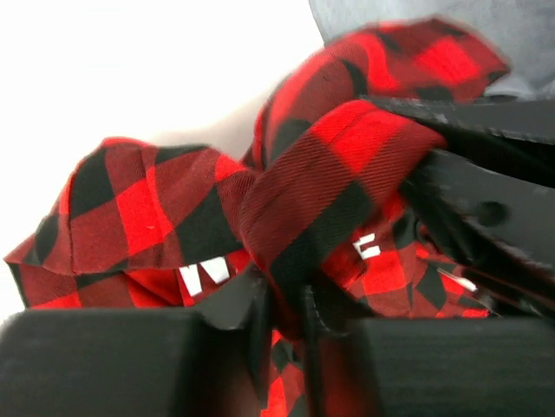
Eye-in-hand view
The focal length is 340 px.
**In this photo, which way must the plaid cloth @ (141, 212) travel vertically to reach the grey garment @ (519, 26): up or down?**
Up.

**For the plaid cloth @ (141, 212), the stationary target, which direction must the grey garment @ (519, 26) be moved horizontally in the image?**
Left.

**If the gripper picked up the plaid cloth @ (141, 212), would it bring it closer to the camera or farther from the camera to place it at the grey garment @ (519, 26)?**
Farther.

